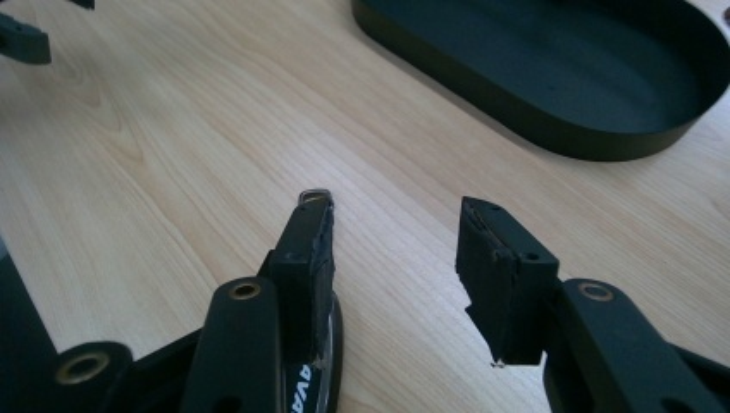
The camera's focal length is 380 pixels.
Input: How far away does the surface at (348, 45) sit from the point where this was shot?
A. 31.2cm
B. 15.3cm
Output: A.
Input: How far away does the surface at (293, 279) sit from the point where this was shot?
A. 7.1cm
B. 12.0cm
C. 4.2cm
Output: A.
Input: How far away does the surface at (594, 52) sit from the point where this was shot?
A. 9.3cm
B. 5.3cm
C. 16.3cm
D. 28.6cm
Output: D.
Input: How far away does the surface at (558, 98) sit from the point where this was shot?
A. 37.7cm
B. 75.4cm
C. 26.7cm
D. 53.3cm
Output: C.
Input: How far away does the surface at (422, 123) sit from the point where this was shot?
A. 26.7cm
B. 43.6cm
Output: A.
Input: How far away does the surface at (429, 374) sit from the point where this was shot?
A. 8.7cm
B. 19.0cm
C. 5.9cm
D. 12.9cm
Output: B.
